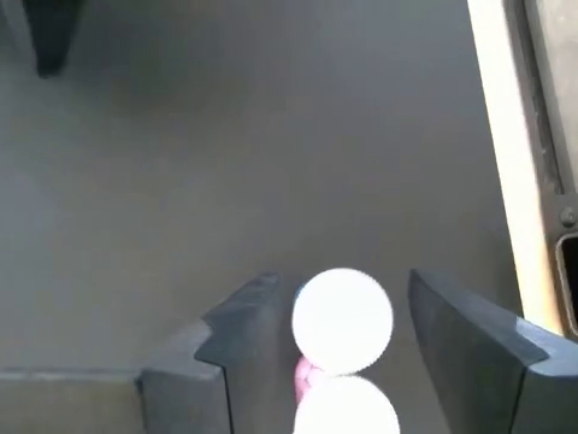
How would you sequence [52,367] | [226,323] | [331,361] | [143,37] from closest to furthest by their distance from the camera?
1. [226,323]
2. [331,361]
3. [52,367]
4. [143,37]

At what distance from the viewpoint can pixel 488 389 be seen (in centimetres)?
6.5

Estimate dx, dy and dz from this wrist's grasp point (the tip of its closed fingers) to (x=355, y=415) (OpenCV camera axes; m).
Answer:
(0.002, 0.031, -0.009)

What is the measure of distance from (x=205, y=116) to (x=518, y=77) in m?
0.146

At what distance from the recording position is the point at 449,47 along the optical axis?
18.0 centimetres

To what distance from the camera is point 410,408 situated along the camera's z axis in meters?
0.155

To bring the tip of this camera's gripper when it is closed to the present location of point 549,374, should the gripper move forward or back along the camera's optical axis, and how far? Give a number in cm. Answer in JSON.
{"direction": "back", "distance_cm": 5.7}

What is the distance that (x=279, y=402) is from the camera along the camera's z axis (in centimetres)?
15.4

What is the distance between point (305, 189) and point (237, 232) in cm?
3.4

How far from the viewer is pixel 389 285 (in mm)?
163

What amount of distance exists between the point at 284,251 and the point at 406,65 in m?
0.102

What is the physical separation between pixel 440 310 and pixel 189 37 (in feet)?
0.519

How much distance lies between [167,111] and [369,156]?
0.090 metres

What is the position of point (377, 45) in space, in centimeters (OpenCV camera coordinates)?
(4.1, -7.9, 17.9)

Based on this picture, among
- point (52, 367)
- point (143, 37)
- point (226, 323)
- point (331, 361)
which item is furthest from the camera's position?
point (143, 37)

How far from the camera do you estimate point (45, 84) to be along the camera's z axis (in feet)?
0.565

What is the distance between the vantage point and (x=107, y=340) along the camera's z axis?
0.513 feet

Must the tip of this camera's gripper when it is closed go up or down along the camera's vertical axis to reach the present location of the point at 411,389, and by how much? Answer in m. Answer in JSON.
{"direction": "down", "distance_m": 0.051}

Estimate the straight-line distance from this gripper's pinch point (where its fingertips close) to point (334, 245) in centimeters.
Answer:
5.7

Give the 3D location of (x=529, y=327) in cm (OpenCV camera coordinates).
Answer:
(4.3, 2.0, 6.7)

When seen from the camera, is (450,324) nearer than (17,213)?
Yes

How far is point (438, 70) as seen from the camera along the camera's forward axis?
0.178 meters

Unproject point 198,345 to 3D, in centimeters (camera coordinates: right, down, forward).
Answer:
(-1.5, 2.1, 6.5)

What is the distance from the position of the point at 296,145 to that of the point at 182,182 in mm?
51

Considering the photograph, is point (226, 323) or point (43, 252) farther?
point (43, 252)

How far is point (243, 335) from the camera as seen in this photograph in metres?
0.071
